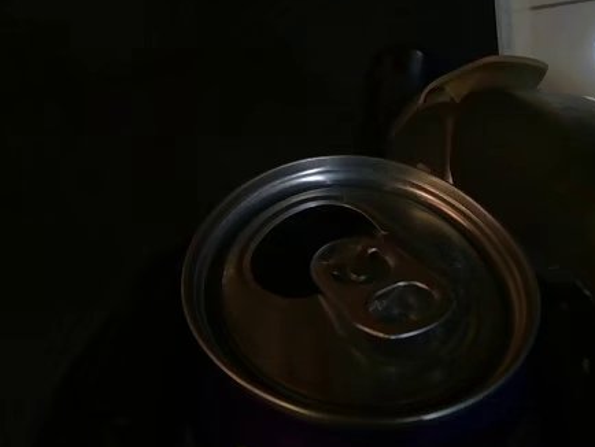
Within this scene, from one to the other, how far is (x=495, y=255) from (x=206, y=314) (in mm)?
43

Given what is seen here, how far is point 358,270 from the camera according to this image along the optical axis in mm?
80

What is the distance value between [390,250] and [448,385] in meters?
0.022

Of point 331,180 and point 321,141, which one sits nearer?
point 331,180

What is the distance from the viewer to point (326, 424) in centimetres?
6.5

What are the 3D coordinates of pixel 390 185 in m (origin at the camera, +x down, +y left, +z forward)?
(-0.006, -0.015, 0.091)

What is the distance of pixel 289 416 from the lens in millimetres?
65

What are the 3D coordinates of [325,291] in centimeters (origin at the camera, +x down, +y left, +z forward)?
(0.9, -0.4, 7.8)

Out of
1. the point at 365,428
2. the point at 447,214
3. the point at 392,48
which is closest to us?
the point at 365,428

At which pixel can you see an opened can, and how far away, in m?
[363,324], 0.073 m

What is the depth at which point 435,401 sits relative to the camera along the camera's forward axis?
67 millimetres

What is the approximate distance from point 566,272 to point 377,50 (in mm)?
461

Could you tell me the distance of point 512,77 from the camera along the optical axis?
199 millimetres

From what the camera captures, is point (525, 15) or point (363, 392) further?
point (525, 15)

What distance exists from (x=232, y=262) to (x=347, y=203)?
2.1cm

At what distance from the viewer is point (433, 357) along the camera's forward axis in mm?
71

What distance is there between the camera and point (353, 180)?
92 millimetres

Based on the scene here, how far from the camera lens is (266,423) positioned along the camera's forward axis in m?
0.067
